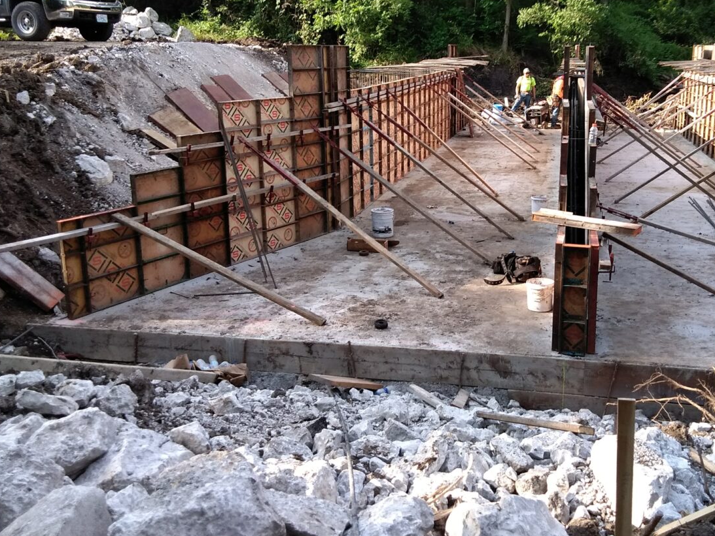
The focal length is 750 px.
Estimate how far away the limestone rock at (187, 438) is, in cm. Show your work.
Edge pixels: (168, 435), (208, 435)
Physical size ≈ 32.3 cm
Size in the image = 208 - 168 = 40 px
Distance = focal length * physical size / size in the image = 750 * 32.3 / 40 = 605.6 cm
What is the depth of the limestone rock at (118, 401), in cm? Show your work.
Edge pixels: (96, 400), (137, 400)
Physical size ≈ 37.0 cm
Size in the image = 137 - 96 = 41 px
Distance = focal length * physical size / size in the image = 750 * 37.0 / 41 = 676.8 cm
